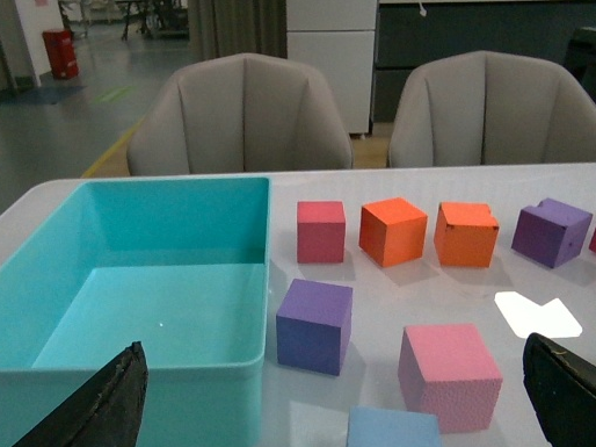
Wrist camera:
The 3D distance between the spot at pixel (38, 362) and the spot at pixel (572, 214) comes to 618mm.
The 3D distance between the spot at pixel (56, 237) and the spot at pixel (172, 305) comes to 145mm.
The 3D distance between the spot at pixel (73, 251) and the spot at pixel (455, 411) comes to 433mm.
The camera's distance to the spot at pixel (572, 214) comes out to 571mm.
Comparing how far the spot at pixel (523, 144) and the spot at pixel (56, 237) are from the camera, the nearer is the spot at pixel (56, 237).
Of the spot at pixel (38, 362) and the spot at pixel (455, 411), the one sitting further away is the spot at pixel (38, 362).
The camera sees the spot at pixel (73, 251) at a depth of 525mm.
